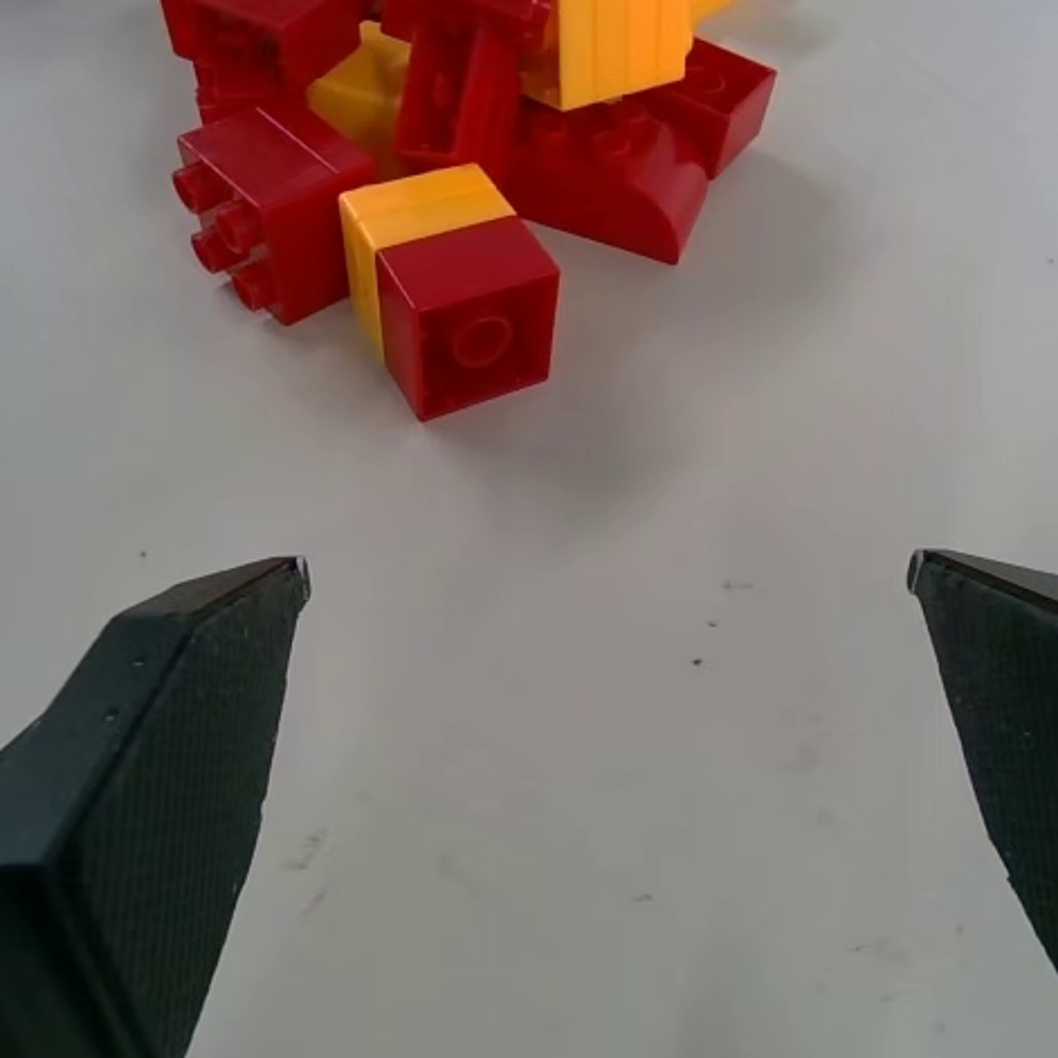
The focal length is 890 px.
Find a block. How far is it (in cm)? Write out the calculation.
Position in the image: (263, 174)
Opposite edges: (253, 107), (316, 309)
Size in pixels = √((316 − 253)² + (309 − 107)²) = 212 px
Physical size ≈ 4.4 cm
Distance = focal length × physical size ÷ size in pixels = 890 × 4.4 ÷ 212 = 18.5 cm
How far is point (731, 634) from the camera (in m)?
0.165
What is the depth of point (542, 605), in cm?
16.5
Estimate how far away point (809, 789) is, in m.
0.150
